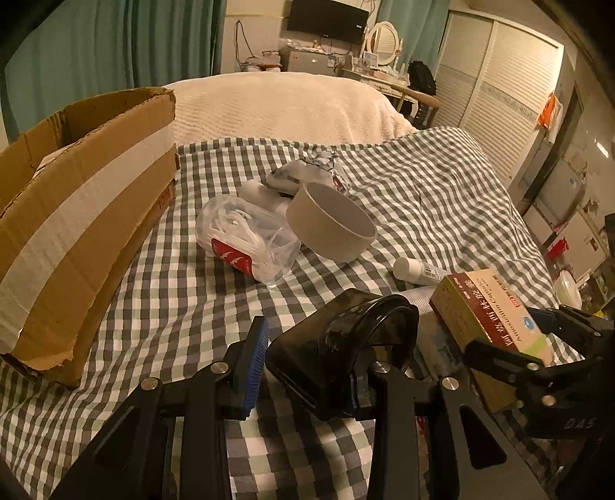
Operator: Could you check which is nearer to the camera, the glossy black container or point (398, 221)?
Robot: The glossy black container
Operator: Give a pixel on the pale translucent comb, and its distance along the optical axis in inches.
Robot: Pale translucent comb not visible
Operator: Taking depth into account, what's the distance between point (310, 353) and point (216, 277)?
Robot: 5.7 inches
